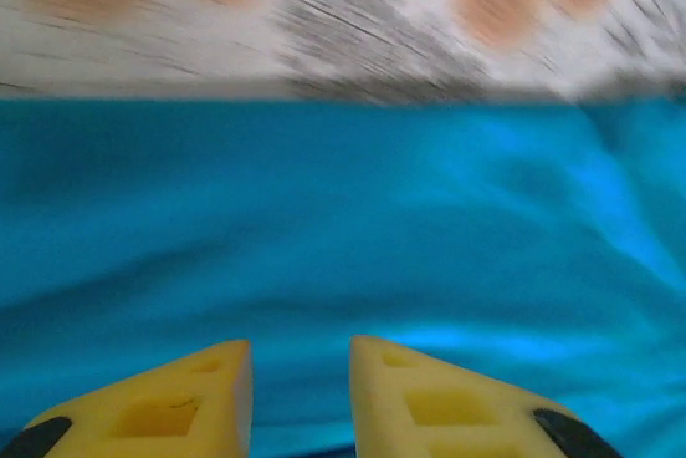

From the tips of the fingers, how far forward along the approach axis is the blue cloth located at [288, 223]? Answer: 0.071 m in the pointing direction.
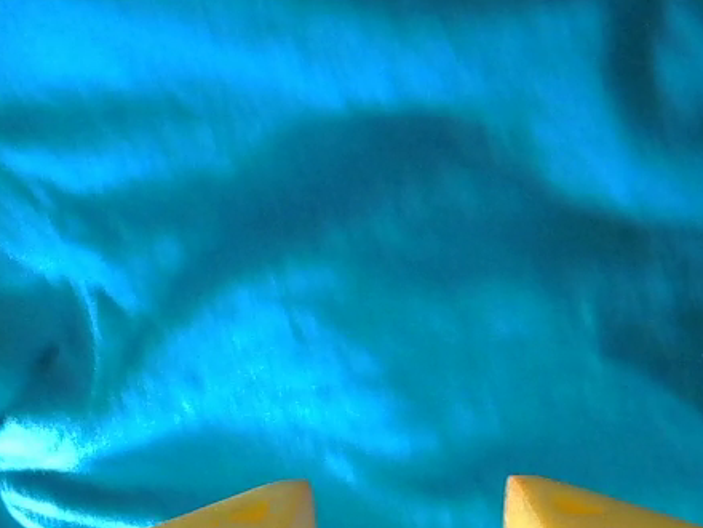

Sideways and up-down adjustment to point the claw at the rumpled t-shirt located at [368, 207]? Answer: Correction is 0.007 m left and 0.034 m up.
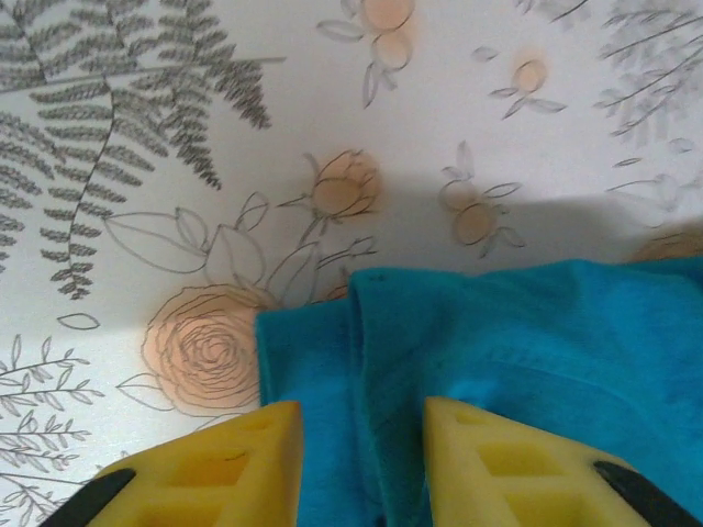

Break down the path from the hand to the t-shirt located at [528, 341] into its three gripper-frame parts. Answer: It needs 0.038 m right, 0.014 m up and 0.011 m forward.
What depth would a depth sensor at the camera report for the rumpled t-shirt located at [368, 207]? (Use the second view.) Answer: I'd estimate 0.113 m.
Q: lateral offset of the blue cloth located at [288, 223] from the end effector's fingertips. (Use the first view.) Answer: 0.003 m left or so.
